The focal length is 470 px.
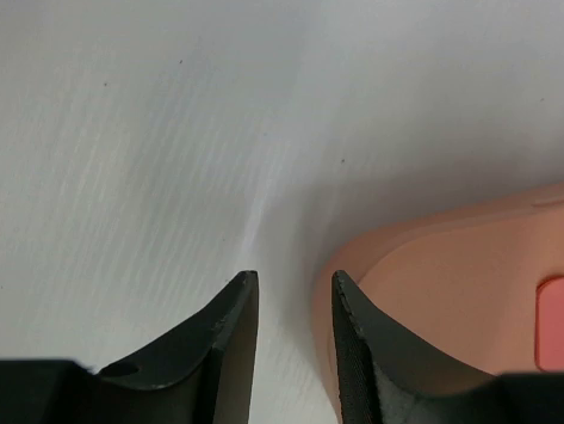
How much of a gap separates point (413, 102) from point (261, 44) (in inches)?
2.80

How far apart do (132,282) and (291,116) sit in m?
0.10

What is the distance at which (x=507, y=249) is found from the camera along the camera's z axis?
0.17m

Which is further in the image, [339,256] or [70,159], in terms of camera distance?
[339,256]

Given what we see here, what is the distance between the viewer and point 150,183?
19.2cm

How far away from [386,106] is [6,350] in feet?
0.63

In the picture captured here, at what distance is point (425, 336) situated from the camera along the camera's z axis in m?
0.17

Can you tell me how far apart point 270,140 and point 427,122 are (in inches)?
2.85

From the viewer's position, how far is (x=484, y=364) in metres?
0.17

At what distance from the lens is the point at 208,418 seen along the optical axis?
0.07 meters

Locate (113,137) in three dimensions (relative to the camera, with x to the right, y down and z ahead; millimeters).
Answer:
(-67, -29, 187)

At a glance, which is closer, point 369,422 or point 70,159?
point 369,422

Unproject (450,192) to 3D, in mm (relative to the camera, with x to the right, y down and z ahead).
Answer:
(79, -9, 217)

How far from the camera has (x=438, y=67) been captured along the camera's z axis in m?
0.21

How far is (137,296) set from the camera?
0.20 metres

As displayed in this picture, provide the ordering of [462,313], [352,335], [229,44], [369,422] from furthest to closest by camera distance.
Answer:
[229,44], [462,313], [352,335], [369,422]

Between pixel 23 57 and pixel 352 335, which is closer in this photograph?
pixel 352 335

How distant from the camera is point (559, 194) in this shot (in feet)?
0.63

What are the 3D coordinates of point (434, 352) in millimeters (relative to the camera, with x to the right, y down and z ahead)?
(27, 25, 82)

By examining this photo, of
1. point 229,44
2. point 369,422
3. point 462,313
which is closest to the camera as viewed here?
point 369,422

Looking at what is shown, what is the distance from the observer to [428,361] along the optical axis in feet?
0.25

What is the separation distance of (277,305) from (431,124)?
10.7cm

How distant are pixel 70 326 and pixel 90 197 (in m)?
0.06
